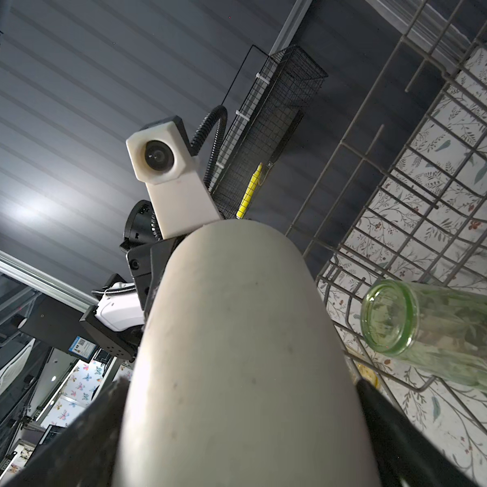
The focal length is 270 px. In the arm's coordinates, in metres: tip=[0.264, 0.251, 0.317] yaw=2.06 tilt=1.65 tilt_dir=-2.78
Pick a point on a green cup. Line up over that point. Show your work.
Green cup: pixel (464, 337)
Spot straight below the gripper: right of the picture
Gap right in the picture ≈ 0.047 m (measured parallel to the ground, though from here the point appears left of the landing spot)
Gap up in the picture ≈ 0.102 m
Picture right, in the arm's axes = (cos(yaw), sin(yaw)) = (cos(2.06), sin(2.06)) = (-0.470, 0.883)
Picture up, in the arm's axes = (-sin(yaw), cos(yaw)) = (-0.883, -0.470)
Move = gap right × picture right + gap up × picture up = 0.047 × (-0.470, 0.883) + 0.102 × (-0.883, -0.470) = (-0.112, -0.006) m
Target = tip + move = (0.264, 0.251) + (-0.112, -0.006) = (0.152, 0.245) m
Length of the move = √((-0.112)² + (-0.006)²) = 0.112 m
Lined up already (within 0.02 m)? 0.112 ≥ 0.02, so no
